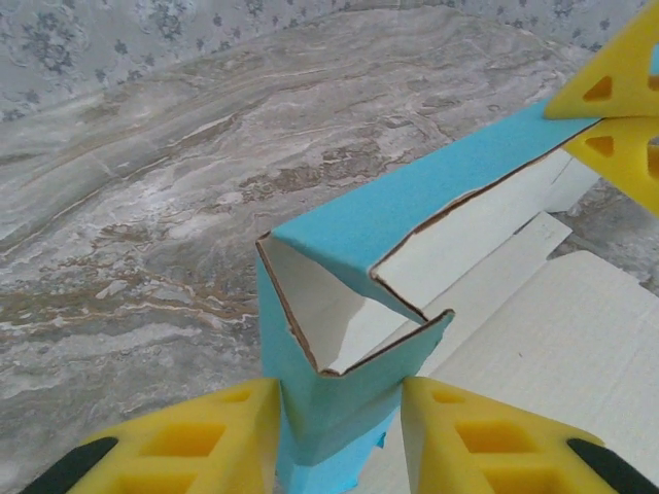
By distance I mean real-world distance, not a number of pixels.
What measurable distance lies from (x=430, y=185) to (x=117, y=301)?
19.6cm

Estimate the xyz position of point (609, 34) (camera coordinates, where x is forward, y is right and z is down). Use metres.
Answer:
(0.541, 0.372, -0.289)

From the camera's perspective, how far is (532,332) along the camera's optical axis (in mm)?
217

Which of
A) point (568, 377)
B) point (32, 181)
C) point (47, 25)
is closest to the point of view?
point (568, 377)

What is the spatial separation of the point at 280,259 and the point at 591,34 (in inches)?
26.38

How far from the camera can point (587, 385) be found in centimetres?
19.9

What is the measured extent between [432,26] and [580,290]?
0.42 m

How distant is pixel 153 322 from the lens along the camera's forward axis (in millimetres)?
208

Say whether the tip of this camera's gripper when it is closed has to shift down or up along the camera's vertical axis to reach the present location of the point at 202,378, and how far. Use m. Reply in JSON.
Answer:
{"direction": "down", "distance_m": 0.027}

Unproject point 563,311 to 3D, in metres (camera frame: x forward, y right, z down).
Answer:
(0.228, 0.131, 0.036)

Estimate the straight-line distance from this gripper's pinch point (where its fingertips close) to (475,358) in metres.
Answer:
0.13

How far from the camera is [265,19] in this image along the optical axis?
1.647 ft

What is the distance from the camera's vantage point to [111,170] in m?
0.29

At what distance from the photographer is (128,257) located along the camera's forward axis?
0.23 meters

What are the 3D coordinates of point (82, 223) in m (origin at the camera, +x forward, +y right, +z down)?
(0.251, -0.158, -0.015)

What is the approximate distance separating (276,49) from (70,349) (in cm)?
37.1

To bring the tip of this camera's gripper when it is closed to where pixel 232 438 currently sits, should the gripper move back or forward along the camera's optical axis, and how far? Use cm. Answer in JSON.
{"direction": "back", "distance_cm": 3.0}

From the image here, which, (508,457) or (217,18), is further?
(217,18)

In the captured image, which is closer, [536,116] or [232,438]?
[232,438]

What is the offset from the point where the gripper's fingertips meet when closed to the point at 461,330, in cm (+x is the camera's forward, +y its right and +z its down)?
(12.3, 6.7, 0.9)

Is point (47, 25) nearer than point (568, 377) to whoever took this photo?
No

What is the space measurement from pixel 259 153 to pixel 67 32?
21.5cm

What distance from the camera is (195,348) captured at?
200 millimetres

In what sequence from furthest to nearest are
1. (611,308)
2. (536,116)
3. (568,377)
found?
(611,308)
(568,377)
(536,116)

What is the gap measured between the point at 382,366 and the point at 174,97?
36.1 centimetres

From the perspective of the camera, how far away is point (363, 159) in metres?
0.32

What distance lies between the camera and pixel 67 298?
0.21 m
